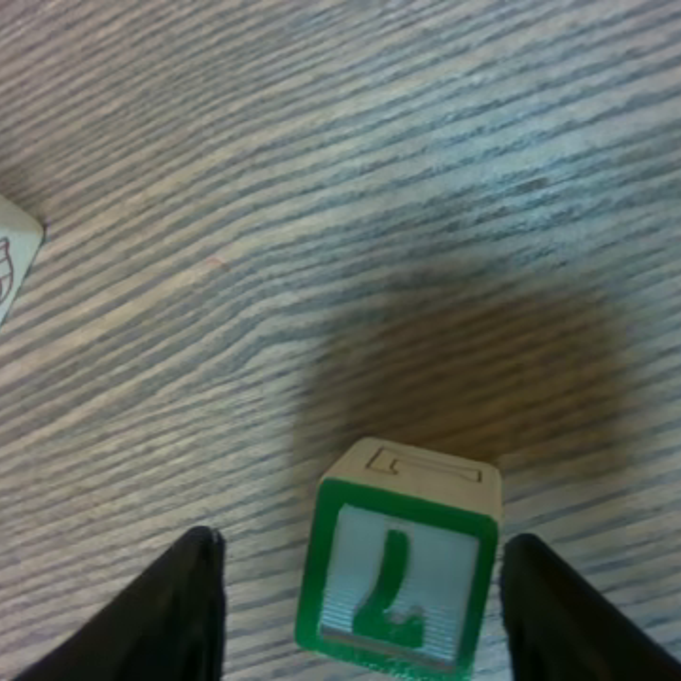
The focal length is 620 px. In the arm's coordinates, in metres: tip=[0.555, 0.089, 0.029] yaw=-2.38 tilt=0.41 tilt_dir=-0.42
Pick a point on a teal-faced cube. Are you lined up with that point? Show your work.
Teal-faced cube: pixel (403, 541)
Going straight down, the gripper lands at: (377, 563)
Offset right in the picture: about 0.005 m
Offset up in the picture: about 0.004 m
Picture right, in the arm's axes = (cos(yaw), sin(yaw)) = (cos(-2.38), sin(-2.38)) = (-0.724, -0.690)
Picture up, in the arm's axes = (-sin(yaw), cos(yaw)) = (0.690, -0.724)
Move = offset right * picture right + offset up * picture up = 0.005 * (-0.724, -0.690) + 0.004 * (0.690, -0.724) = (-0.001, -0.006) m
New position = tip + move = (0.555, 0.089) + (-0.001, -0.006) = (0.554, 0.083) m
Distance to move = sqrt((-0.001)^2 + (-0.006)^2) = 0.006 m
Lined up (within 0.02 m)? 0.006 < 0.02, so yes
